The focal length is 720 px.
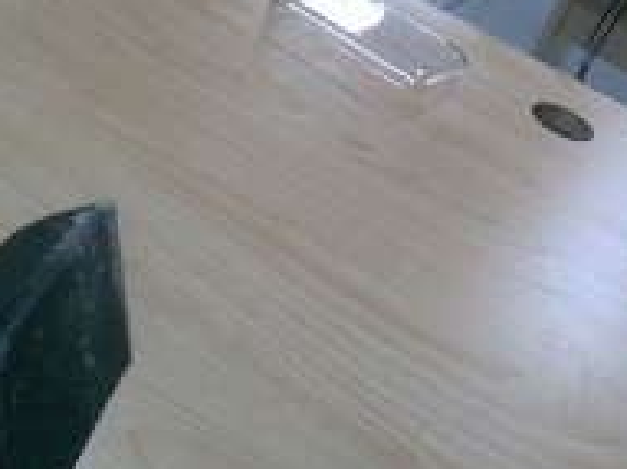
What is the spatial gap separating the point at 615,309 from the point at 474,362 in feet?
0.342

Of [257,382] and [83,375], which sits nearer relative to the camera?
[83,375]

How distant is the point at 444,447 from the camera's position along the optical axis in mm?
278

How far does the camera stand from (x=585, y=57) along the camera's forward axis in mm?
1542

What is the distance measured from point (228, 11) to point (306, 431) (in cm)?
34.1

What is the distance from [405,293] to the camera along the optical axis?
0.338m

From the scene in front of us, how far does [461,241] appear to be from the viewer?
0.379 m

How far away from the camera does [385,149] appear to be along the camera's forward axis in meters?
0.426

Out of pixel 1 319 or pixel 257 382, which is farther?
pixel 257 382

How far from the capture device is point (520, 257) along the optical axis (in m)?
0.381

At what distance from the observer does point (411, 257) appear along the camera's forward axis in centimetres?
35.8

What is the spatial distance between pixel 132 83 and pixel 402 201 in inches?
6.55

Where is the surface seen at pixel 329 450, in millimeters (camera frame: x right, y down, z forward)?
(7, 80, 264)

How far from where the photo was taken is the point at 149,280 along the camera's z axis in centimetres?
30.5

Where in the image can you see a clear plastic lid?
(366, 44)

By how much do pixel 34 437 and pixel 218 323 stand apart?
225mm

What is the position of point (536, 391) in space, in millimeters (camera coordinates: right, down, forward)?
(99, 70, 311)

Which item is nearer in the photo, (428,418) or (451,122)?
(428,418)
